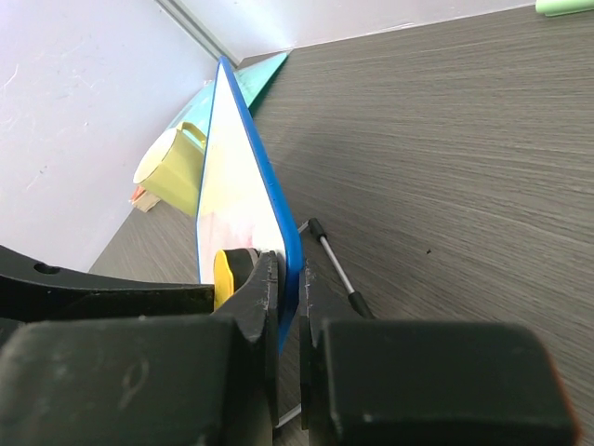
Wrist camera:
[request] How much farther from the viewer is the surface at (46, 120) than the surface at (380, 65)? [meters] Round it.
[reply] Approx. 0.28 m
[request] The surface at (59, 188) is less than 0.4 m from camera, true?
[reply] No
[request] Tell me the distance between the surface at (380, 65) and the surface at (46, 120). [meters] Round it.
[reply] Approx. 0.65 m
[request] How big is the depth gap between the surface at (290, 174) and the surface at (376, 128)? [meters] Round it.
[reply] Approx. 0.06 m
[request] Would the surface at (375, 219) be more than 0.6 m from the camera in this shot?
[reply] No
